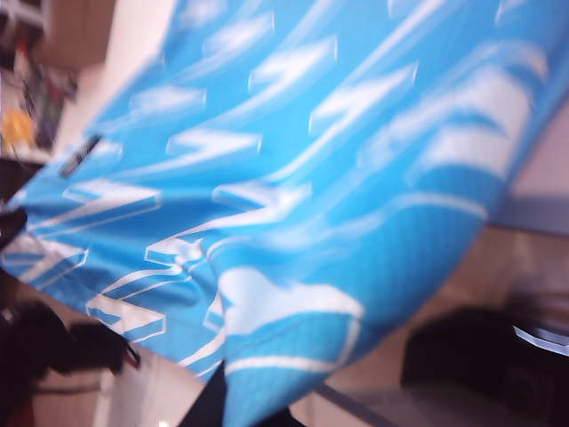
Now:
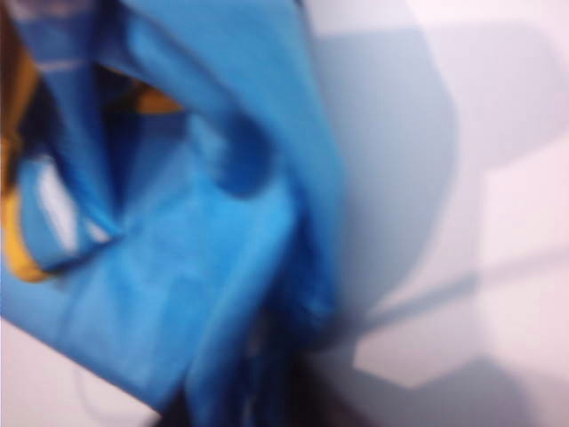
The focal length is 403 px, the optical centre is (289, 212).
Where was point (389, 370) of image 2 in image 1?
out of view
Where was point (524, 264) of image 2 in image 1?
out of view
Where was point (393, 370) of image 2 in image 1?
out of view
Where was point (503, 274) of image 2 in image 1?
out of view
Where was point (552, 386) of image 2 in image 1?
out of view
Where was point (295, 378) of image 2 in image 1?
on the gripper
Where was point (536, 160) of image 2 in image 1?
out of view
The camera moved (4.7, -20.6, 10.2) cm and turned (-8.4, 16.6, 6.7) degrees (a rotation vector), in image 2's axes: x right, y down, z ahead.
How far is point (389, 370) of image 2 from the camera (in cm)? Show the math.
Match in image 1: out of view, so can't triangulate
Depth by eye ≈ 9.4 cm
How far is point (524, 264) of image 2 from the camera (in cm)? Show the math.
Match in image 1: out of view, so can't triangulate
Depth by eye ≈ 7.9 cm
